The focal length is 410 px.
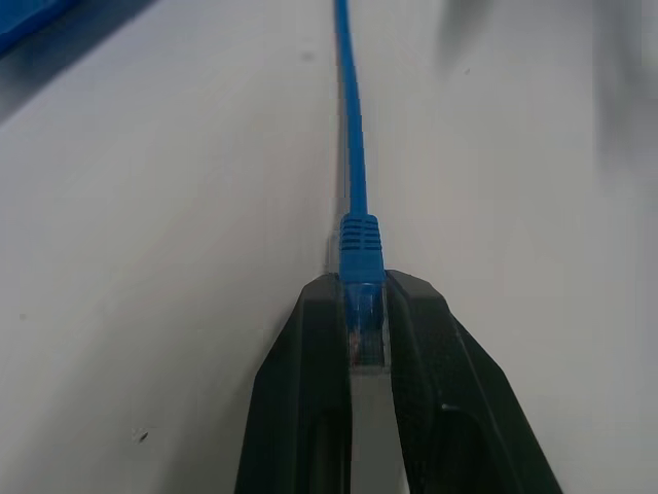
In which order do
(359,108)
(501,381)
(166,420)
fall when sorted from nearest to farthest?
(501,381)
(166,420)
(359,108)

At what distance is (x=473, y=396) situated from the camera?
0.202 ft

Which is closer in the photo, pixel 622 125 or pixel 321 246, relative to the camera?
pixel 321 246

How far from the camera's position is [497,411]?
6.1 cm

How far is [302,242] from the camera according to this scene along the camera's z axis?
0.11 meters

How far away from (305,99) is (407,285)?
8.1 cm

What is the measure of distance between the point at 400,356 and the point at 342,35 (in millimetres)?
129

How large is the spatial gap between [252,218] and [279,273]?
0.060 feet

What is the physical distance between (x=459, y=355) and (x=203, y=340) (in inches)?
2.38

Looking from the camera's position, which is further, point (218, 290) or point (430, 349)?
point (218, 290)

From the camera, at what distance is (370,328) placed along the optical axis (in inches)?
3.55

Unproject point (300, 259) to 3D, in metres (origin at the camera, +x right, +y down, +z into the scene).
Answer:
(-0.008, 0.003, 0.111)

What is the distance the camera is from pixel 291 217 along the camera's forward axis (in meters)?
0.12

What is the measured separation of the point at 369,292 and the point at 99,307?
66 millimetres

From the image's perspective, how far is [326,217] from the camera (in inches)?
4.65

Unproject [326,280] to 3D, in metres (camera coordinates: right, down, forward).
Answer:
(-0.001, 0.007, 0.092)

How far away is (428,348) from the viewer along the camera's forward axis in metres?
0.07

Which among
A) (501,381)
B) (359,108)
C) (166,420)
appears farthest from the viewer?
(359,108)

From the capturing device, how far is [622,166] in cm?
14.9

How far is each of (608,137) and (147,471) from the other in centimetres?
18.6

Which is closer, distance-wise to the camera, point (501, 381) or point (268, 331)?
point (501, 381)

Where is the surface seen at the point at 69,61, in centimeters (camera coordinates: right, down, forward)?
(-8.8, -6.4, 13.6)

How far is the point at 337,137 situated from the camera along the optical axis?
132 mm
